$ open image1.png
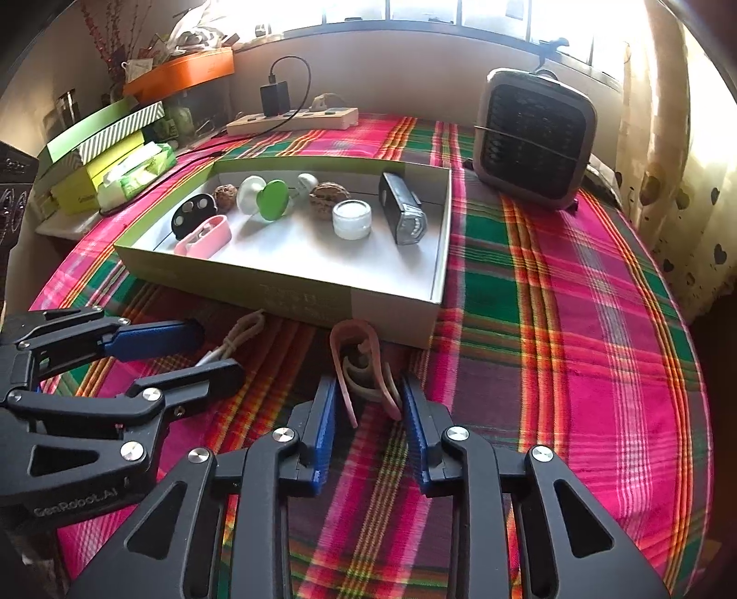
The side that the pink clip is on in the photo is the left.
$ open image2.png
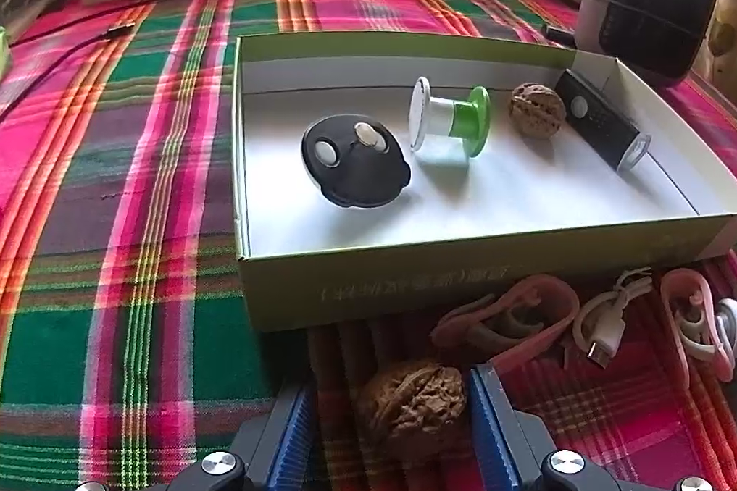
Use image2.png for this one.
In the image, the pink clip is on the right.
